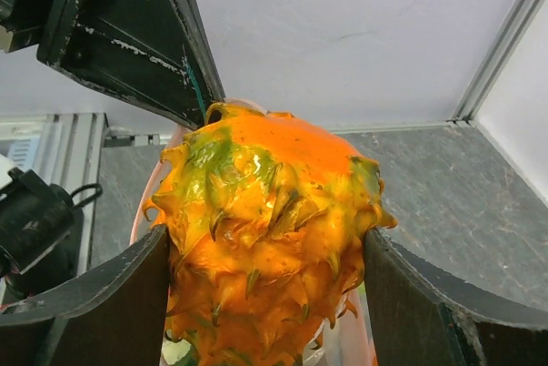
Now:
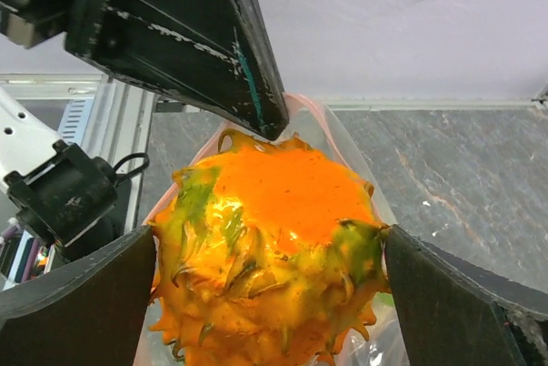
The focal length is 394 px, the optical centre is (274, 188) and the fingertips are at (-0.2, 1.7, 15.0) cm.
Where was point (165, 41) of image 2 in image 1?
[125, 55]
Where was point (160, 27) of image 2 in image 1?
[120, 42]
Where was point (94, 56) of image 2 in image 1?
[62, 65]
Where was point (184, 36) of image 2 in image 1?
[140, 50]
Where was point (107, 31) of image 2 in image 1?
[74, 45]
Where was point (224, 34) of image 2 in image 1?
[175, 50]
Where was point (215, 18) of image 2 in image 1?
[167, 37]
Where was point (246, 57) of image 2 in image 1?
[193, 69]
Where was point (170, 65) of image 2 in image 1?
[128, 76]
